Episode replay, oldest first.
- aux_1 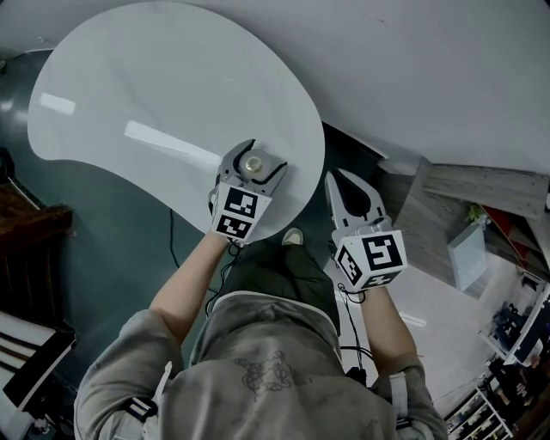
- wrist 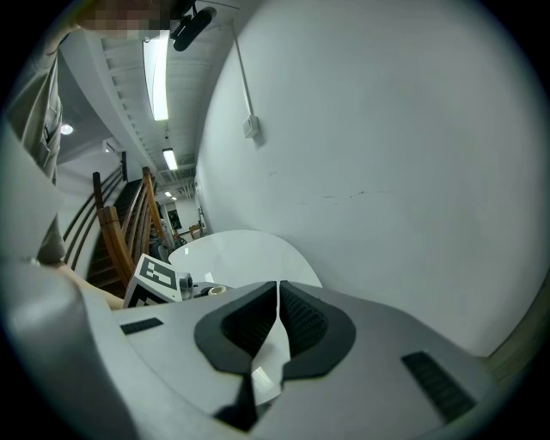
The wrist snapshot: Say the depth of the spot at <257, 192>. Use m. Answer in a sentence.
The spot at <257, 192> is at a depth of 0.748 m.

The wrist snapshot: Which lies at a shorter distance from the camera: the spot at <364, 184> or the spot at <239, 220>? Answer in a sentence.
Of the spot at <364, 184> and the spot at <239, 220>, the shallower in depth is the spot at <364, 184>.

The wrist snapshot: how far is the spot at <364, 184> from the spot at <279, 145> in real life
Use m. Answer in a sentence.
Going straight from the spot at <279, 145> to the spot at <364, 184> covers 0.361 m.

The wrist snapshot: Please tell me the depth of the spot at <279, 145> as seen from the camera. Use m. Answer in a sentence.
Relative to the camera, the spot at <279, 145> sits at a depth of 0.491 m.

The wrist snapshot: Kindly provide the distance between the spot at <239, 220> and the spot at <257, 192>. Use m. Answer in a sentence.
The spot at <239, 220> and the spot at <257, 192> are 0.490 m apart.

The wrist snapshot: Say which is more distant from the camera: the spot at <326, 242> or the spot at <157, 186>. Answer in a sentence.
Comparing the spot at <157, 186> and the spot at <326, 242>, the more distant object is the spot at <157, 186>.

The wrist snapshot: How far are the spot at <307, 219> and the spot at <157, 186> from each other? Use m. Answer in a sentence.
Between the spot at <307, 219> and the spot at <157, 186>, the distance is 5.364 m.

